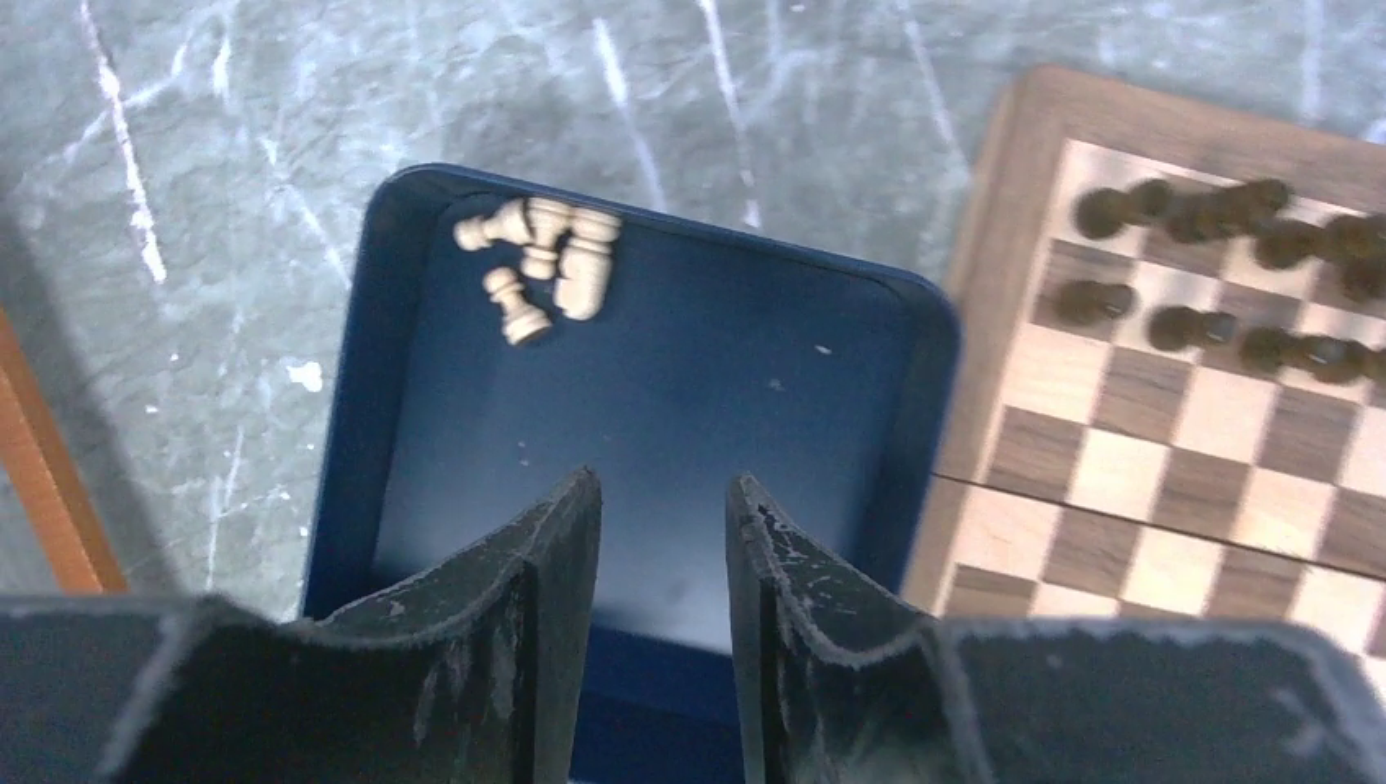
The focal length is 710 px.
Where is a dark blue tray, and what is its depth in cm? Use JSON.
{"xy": [762, 358], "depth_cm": 26.6}
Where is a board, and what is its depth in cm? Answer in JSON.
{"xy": [1157, 485], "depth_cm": 24.8}
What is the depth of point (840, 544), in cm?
27.3
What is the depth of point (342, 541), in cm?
23.9
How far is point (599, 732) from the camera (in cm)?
25.5
